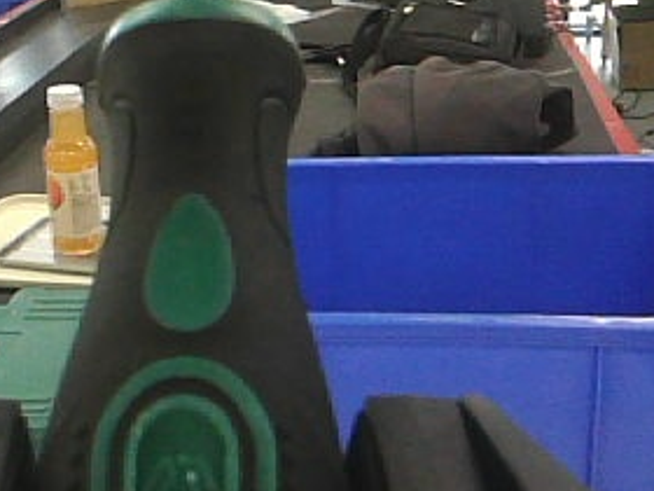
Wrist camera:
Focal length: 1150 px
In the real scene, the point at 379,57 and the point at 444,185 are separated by ninety centimetres, point to point.
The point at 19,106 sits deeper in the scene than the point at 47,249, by thirty-nine centimetres.
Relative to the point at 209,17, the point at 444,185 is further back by one hundred centimetres.
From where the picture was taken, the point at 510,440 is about eleven centimetres away.
